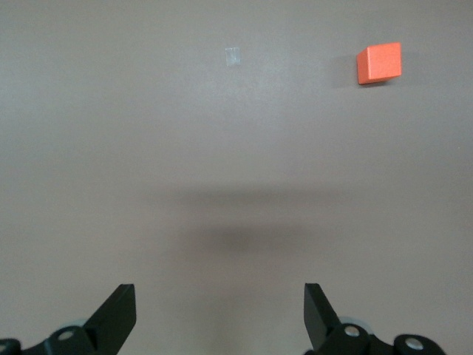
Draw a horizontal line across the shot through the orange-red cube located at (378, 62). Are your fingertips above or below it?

In the shot, the fingertips are below the orange-red cube located at (378, 62).

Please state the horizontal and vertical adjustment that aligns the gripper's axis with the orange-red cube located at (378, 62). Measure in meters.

0.229 metres right and 0.222 metres up.

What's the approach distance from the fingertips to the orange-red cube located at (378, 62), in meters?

0.302 metres in the pointing direction.

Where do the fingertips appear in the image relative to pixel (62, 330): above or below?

In the image, the fingertips are above pixel (62, 330).

